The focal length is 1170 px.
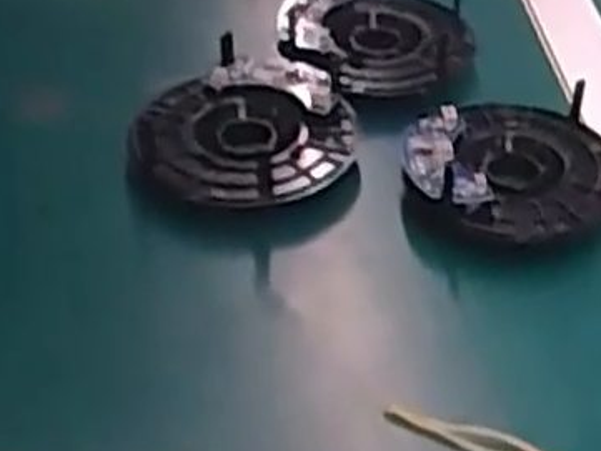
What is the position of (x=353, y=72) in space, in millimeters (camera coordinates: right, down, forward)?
(27, -78, 598)

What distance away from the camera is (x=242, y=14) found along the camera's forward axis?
2.399 feet

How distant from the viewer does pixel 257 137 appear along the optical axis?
569 mm

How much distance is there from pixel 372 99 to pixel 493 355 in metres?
0.175

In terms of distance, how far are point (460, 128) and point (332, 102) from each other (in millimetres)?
63

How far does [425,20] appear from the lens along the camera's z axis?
2.071 ft

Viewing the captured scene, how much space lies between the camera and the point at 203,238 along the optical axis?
0.537m

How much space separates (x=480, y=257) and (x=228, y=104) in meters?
0.151

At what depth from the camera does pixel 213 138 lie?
1.855 feet

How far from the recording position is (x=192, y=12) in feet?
2.423

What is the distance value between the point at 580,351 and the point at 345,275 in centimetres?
10.6

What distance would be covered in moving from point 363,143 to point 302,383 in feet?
0.503

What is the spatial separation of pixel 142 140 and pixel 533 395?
0.695 ft

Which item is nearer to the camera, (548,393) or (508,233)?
(548,393)

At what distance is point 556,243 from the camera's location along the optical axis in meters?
0.501

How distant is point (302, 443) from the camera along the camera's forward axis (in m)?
0.434

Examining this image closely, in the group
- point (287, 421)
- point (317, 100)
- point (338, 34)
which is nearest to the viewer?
point (287, 421)

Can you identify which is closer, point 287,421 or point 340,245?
point 287,421

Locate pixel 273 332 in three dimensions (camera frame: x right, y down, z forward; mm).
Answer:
(-10, 42, 479)

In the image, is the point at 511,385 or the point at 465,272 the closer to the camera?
the point at 511,385

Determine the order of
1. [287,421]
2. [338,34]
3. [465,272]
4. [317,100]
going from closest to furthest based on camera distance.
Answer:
[287,421], [465,272], [317,100], [338,34]

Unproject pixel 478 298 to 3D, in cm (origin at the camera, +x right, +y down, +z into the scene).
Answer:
(7.4, 3.1, 48.9)

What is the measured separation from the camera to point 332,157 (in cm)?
54.5
